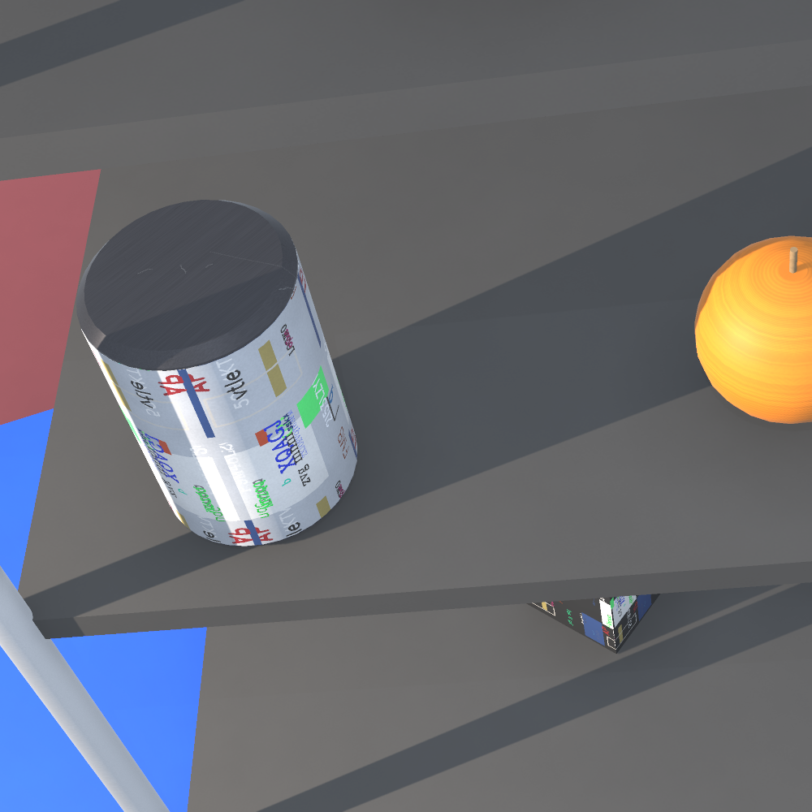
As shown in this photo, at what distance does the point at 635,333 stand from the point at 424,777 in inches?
10.31

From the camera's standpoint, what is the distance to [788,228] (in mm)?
616

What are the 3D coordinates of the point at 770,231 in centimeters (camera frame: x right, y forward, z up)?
(14.5, 61.7, 6.9)

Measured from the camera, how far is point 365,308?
628 mm

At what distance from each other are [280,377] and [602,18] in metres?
0.180

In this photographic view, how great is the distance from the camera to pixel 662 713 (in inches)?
29.07

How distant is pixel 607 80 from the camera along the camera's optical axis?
362 millimetres

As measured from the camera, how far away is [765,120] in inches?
25.84

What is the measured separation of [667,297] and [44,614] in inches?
10.42

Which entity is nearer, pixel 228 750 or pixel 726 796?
pixel 726 796

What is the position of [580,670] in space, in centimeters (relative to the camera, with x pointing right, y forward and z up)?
(8.5, 76.0, -13.0)

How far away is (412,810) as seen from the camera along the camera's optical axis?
729 millimetres

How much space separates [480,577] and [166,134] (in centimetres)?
22.3

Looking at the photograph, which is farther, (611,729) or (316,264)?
(611,729)

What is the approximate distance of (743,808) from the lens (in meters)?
0.703

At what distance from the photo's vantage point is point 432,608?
0.550m

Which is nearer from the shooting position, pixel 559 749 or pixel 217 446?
pixel 217 446

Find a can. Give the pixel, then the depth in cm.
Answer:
(221, 369), 48.5 cm
